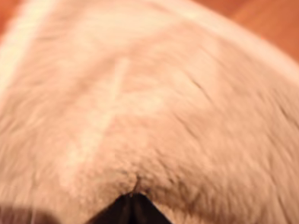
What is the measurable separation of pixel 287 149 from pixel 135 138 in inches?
2.43

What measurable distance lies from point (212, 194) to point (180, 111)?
3.5cm

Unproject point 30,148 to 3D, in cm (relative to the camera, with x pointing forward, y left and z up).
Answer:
(13.0, 4.6, -1.4)

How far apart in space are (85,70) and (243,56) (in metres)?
0.066

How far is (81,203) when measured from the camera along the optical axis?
0.129 m

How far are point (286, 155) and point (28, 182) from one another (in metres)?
0.103

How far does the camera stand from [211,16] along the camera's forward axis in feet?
0.498

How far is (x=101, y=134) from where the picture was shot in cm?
13.5

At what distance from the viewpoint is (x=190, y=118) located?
141 millimetres

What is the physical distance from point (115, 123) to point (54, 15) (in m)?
0.052

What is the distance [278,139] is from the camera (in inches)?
5.69

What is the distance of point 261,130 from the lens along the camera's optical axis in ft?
0.473

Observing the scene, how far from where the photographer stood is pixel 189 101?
0.142 metres

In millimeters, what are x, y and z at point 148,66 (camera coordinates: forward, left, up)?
(142, 0, 19)

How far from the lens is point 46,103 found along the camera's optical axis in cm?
13.4

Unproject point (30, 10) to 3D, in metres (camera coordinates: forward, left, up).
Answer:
(0.142, 0.049, 0.042)

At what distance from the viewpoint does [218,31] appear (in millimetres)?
151

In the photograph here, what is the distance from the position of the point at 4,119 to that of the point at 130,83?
52 millimetres
